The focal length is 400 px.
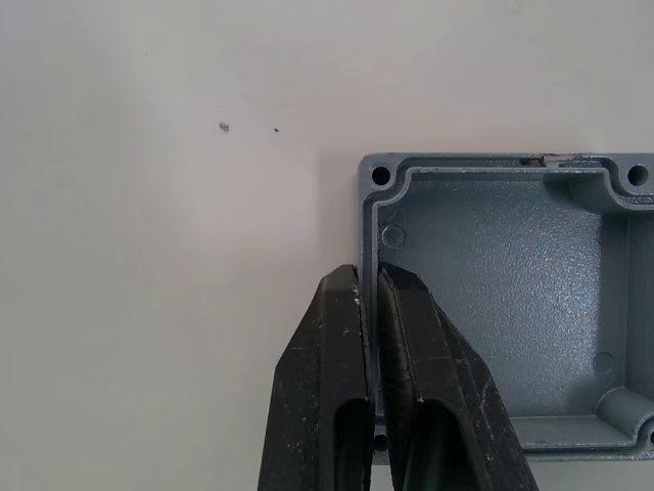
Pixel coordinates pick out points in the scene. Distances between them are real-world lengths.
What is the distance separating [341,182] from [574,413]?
0.08 metres

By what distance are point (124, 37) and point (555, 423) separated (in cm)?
14.4

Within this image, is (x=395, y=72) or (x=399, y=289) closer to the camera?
(x=399, y=289)

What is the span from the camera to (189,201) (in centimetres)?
10.4

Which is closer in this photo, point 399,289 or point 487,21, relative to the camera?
point 399,289

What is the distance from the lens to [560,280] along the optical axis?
0.328 ft

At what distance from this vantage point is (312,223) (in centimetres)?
10.4

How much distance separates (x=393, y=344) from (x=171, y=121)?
7.9cm

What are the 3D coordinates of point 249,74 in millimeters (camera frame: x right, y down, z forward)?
(-20, -44, 102)

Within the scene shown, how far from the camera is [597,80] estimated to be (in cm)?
10.1

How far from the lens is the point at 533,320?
0.329 ft

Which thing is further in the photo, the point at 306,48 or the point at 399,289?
the point at 306,48

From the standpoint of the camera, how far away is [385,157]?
3.40 inches

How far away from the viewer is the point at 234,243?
0.343ft

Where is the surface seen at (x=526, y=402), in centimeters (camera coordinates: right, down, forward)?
(5.0, 4.0, 10.1)

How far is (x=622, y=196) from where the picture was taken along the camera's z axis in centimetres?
8.9

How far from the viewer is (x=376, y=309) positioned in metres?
0.09

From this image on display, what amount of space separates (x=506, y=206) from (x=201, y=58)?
0.09m

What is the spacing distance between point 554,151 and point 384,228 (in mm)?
47

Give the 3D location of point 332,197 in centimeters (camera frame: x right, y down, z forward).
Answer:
(0.1, -1.2, 10.4)
